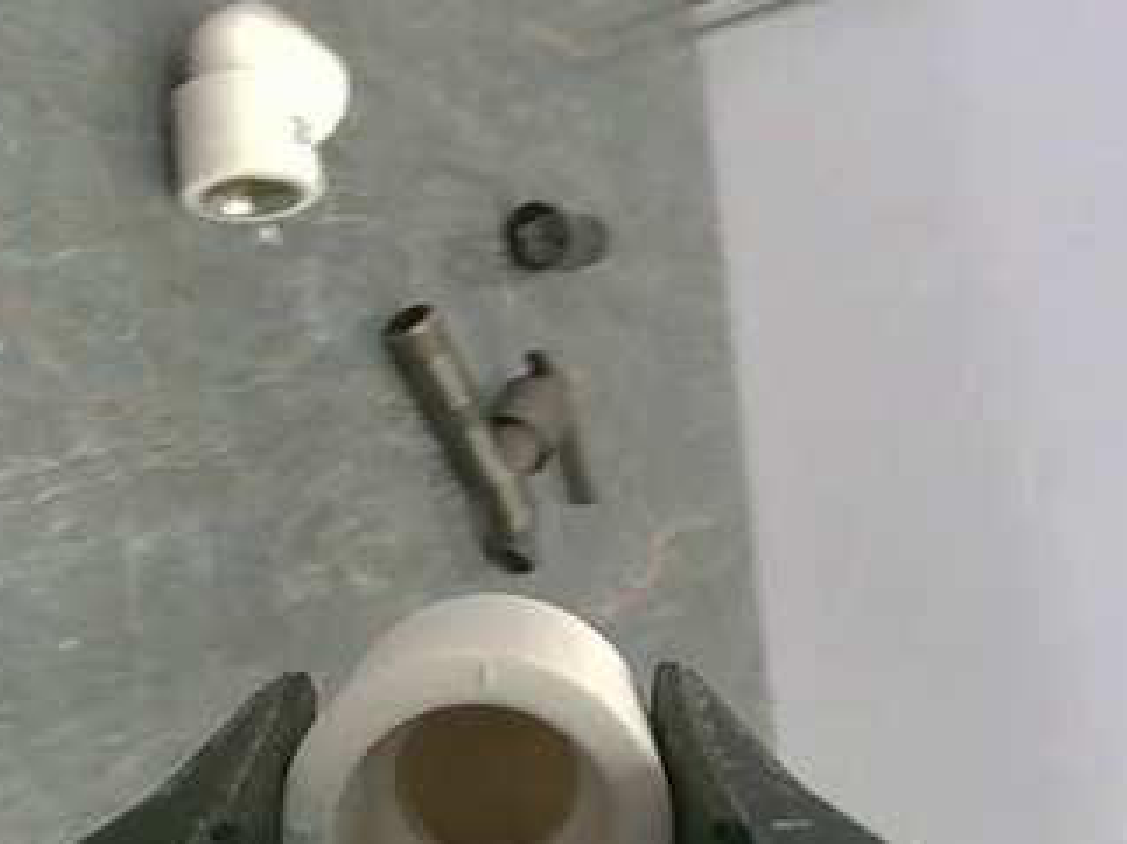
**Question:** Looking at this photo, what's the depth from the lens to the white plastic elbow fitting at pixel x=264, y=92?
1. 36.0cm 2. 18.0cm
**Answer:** 1.

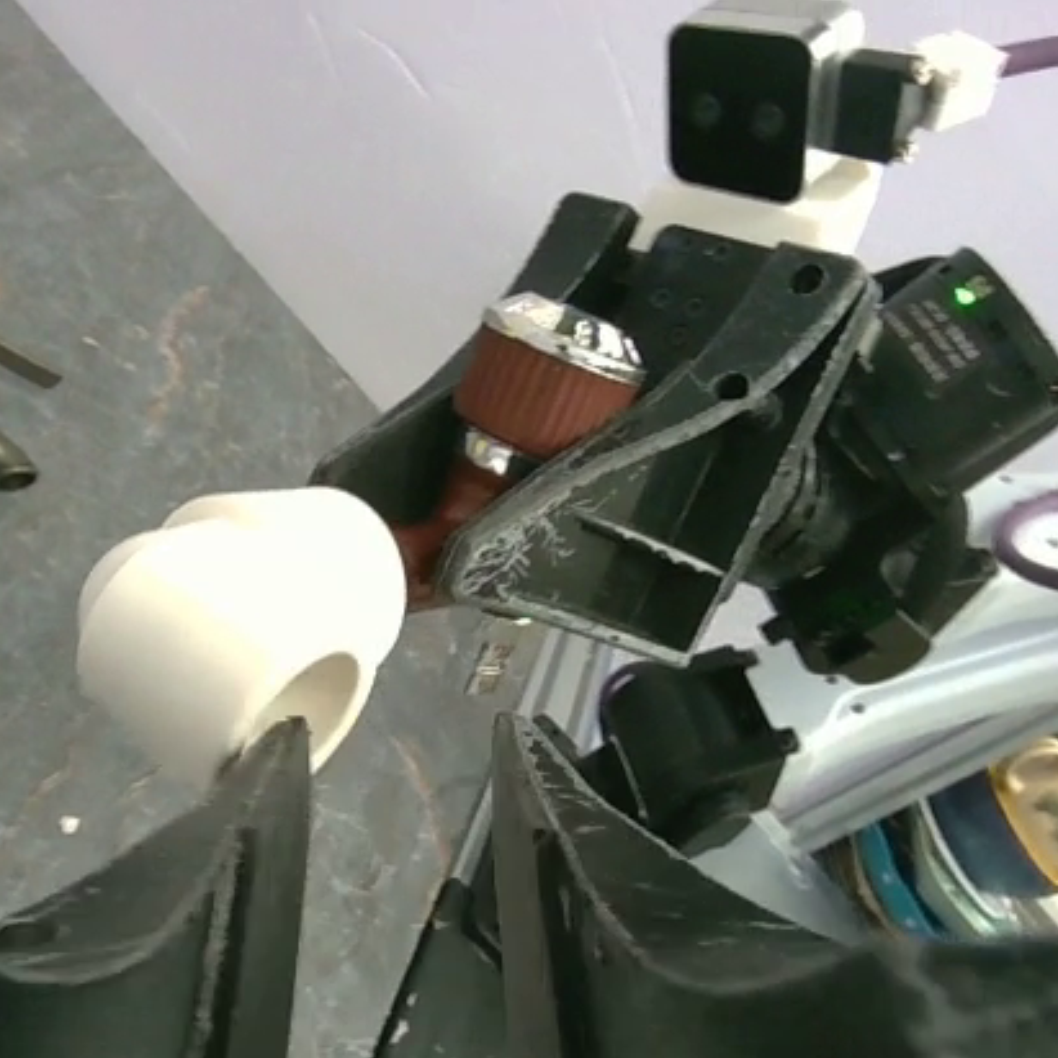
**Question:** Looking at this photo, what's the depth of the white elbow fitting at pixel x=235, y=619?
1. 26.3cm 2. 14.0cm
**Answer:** 2.

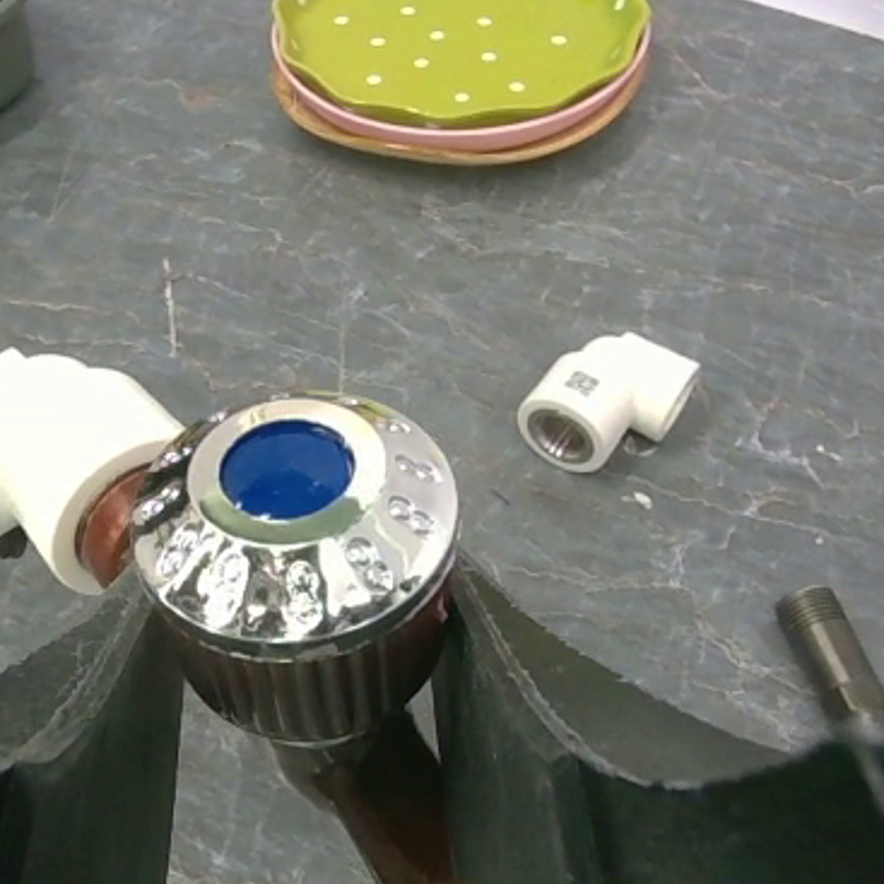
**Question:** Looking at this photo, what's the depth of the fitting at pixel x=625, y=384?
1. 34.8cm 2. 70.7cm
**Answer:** 1.

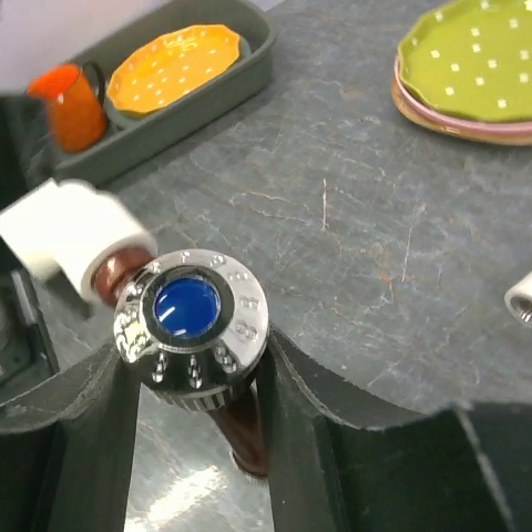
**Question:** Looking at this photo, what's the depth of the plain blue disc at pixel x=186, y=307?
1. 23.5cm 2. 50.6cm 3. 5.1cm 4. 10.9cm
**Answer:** 4.

